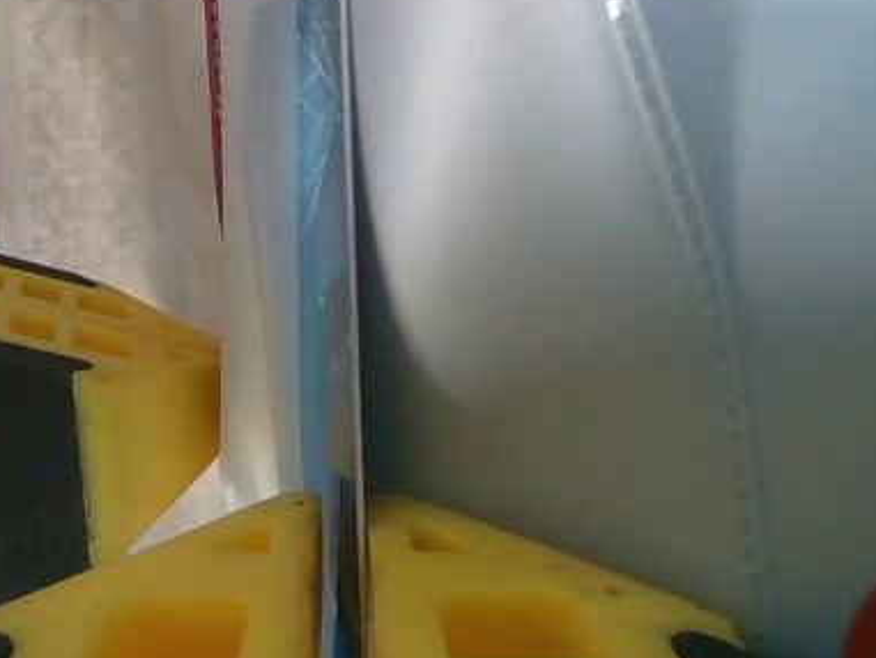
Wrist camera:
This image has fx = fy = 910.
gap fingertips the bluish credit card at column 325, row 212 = 1.5 in
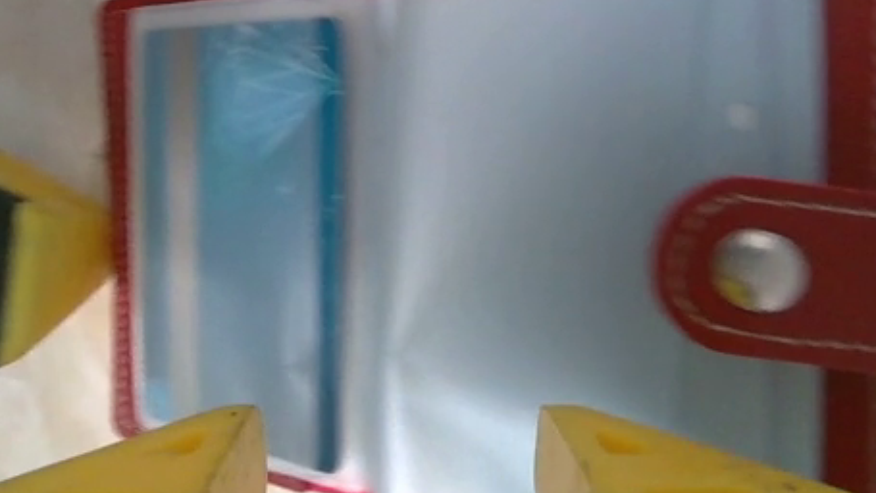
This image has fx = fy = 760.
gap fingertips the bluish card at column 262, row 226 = 2.7 in
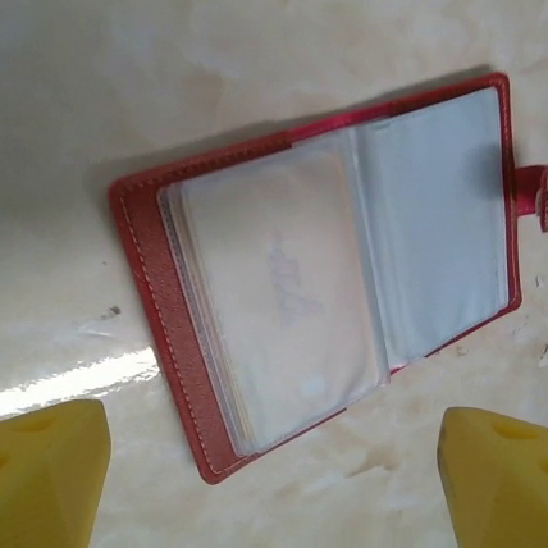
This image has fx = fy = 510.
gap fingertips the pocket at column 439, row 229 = 4.8 in
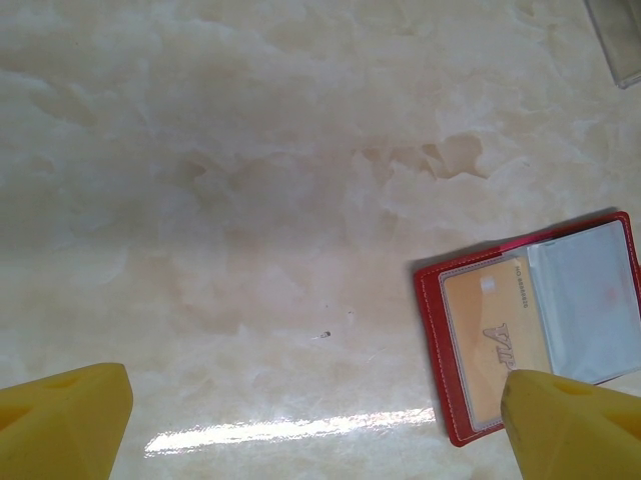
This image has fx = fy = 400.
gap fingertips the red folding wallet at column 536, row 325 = 7.5 in
